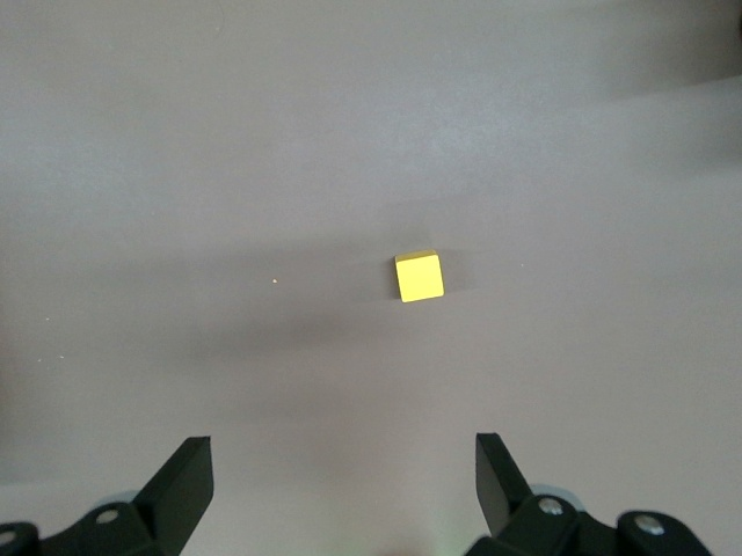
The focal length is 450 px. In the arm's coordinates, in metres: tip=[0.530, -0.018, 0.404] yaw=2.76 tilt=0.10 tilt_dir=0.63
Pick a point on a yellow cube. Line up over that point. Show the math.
Yellow cube: at (419, 269)
Spot straight below the gripper: (379, 261)
Error right in the image ≈ 0.048 m
Error up in the image ≈ -0.005 m
Image right, in the arm's axes = (cos(yaw), sin(yaw)) = (cos(2.76), sin(2.76)) = (-0.928, 0.372)
Image up, in the arm's axes = (-sin(yaw), cos(yaw)) = (-0.372, -0.928)
Move = error right × image right + error up × image up = 0.048 × (-0.928, 0.372) + (-0.005) × (-0.372, -0.928) = (-0.043, 0.022) m
Goal = tip + move = (0.530, -0.018) + (-0.043, 0.022) = (0.487, 0.004) m
Length of the move = √((-0.043)² + 0.022²) = 0.048 m
Lined up to begin with (within 0.02 m)? 0.048 ≥ 0.02, so no
